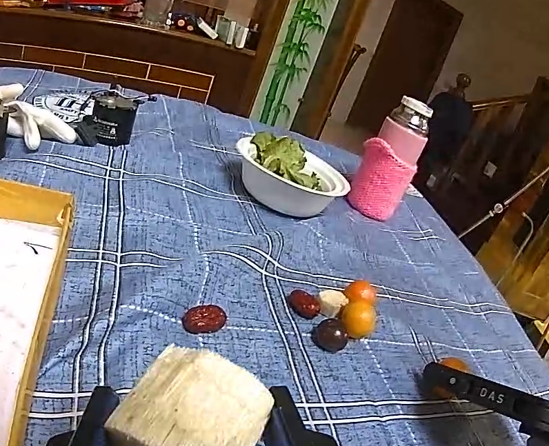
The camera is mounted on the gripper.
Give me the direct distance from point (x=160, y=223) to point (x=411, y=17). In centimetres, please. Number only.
518

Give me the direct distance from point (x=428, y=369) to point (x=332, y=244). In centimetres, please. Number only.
20

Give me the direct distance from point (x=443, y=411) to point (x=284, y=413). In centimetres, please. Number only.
29

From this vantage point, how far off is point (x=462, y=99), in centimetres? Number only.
303

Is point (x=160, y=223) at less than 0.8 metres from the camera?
yep

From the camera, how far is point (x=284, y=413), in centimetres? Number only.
10

